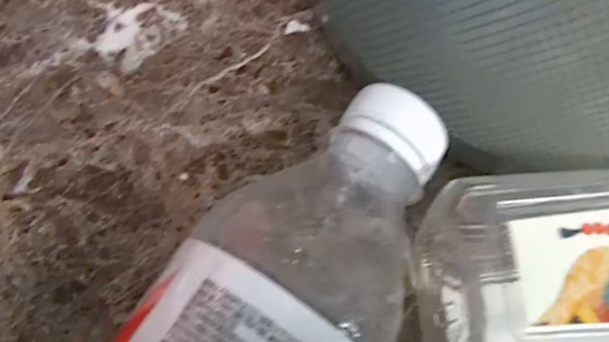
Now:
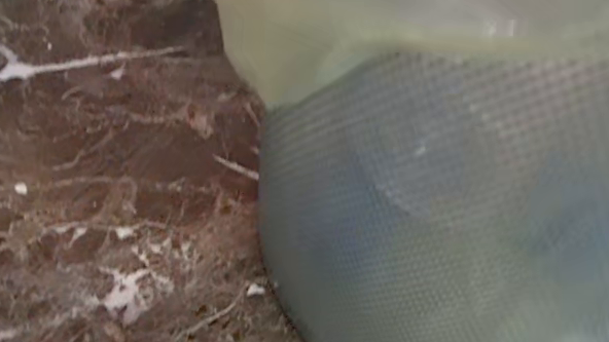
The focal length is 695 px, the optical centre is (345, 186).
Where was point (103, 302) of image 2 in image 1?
[94, 45]
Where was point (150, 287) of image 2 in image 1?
[156, 25]
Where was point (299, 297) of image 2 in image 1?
[358, 32]
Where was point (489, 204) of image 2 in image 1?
out of view
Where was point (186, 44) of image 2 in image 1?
out of view
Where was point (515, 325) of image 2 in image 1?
out of view
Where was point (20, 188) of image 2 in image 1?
out of view
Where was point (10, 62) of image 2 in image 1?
out of view
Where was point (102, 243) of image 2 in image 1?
out of view
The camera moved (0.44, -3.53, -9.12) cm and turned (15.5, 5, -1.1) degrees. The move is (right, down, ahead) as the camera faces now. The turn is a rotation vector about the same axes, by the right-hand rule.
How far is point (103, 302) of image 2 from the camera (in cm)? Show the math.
Match in image 1: (94, 45)
Lens distortion: small, but non-square pixels can throw off triangulation
Estimated depth ≈ 34.3 cm
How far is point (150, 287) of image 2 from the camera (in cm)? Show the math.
Match in image 1: (156, 25)
Lens distortion: small, but non-square pixels can throw off triangulation
Estimated depth ≈ 35.2 cm
